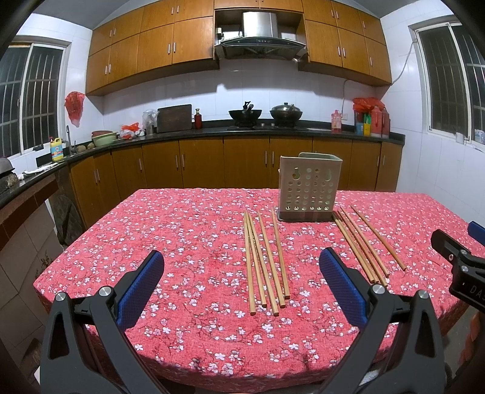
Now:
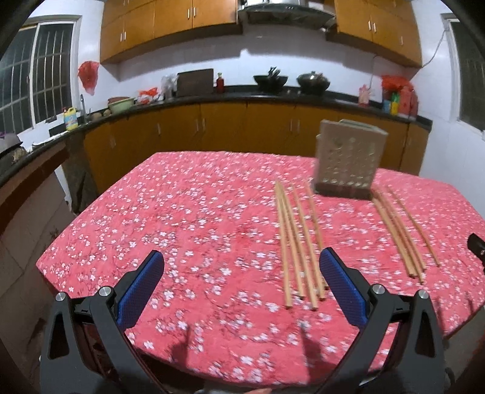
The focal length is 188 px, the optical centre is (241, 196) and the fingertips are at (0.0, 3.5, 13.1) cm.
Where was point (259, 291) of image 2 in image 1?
[228, 302]
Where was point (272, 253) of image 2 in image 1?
[239, 272]
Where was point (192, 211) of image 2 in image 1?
[172, 241]
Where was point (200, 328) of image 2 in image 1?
[181, 332]
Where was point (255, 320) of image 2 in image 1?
[225, 325]
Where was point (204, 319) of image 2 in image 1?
[184, 325]
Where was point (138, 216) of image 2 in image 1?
[126, 246]
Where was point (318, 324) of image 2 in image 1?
[280, 326]
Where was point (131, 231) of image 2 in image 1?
[120, 258]
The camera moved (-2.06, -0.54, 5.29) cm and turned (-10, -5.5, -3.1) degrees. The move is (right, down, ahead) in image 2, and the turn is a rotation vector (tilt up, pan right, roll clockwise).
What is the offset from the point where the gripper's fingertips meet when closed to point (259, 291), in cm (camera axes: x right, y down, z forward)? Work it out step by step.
In image 1: (228, 302)
Lens distortion: too large to triangulate
Estimated depth ≈ 18.3 cm
Right of the camera ≈ 1.9 cm
Down from the camera ≈ 10.1 cm
Offset = (right, down, depth) − fingertips = (1.9, 10.1, 18.3) − (0.0, 3.5, 13.1) = (1.9, 6.6, 5.2) cm
Between the fingers? no
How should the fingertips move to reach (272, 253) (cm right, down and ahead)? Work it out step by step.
In image 1: (239, 272)
Lens distortion: too large to triangulate
Estimated depth ≈ 22.9 cm
Right of the camera ≈ 3.8 cm
Down from the camera ≈ 7.2 cm
Offset = (right, down, depth) − fingertips = (3.8, 7.2, 22.9) − (0.0, 3.5, 13.1) = (3.8, 3.7, 9.8) cm
Between the fingers? no
